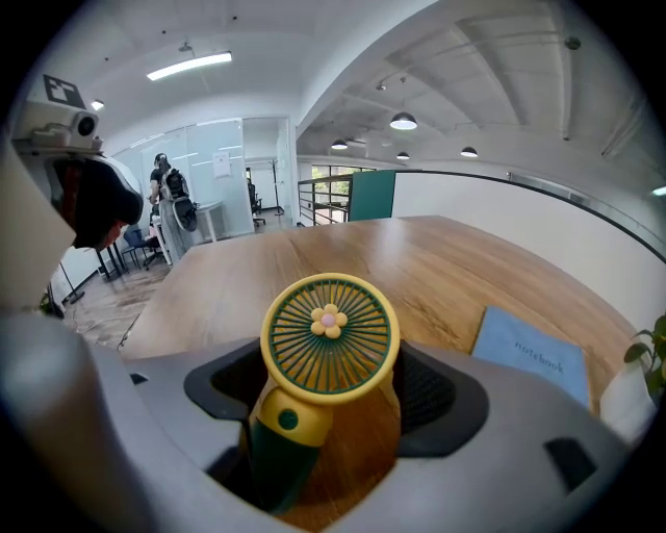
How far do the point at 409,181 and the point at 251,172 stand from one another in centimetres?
521.7

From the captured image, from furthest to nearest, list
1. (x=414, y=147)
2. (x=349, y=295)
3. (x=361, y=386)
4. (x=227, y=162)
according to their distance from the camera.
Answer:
(x=414, y=147)
(x=227, y=162)
(x=349, y=295)
(x=361, y=386)

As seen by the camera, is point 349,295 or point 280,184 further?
point 280,184

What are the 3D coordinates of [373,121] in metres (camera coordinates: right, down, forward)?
(1.328, -4.773, 4.147)

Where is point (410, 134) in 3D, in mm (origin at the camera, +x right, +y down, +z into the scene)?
(2858, -4771, 4539)

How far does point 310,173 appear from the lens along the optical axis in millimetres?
4690

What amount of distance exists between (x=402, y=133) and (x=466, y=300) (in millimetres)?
6836

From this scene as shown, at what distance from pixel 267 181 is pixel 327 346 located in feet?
18.597

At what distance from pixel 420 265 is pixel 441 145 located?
278.37 inches

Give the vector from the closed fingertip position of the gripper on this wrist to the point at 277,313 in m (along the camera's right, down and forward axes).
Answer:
(-0.033, -0.017, 0.000)

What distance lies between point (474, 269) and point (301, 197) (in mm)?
3909

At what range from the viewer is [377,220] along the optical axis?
0.546 meters

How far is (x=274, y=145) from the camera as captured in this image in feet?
12.843

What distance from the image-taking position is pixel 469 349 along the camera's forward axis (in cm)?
11.3

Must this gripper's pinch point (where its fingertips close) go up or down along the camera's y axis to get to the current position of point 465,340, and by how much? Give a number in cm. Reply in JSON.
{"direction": "down", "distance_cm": 2.6}

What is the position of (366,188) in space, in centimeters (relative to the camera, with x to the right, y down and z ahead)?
(28.3, -63.2, 125.2)

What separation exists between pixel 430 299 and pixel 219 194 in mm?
3731

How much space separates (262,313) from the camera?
16.2 centimetres

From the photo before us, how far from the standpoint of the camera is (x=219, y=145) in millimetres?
2226

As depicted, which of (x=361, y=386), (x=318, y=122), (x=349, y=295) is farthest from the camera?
(x=318, y=122)

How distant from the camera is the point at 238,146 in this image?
94.90 inches

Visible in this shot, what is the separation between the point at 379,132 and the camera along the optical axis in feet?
14.734

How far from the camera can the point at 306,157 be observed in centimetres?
447.7

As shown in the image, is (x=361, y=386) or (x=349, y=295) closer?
(x=361, y=386)

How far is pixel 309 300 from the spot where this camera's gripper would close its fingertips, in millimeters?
29

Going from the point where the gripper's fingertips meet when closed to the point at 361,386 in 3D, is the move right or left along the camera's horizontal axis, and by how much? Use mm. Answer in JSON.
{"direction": "right", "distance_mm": 23}

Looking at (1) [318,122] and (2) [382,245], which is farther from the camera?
(1) [318,122]
